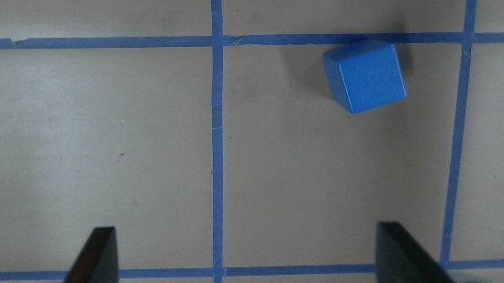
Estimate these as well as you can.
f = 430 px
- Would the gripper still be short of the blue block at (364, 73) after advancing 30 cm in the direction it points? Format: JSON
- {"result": false}
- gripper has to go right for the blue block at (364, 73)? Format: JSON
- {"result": true}
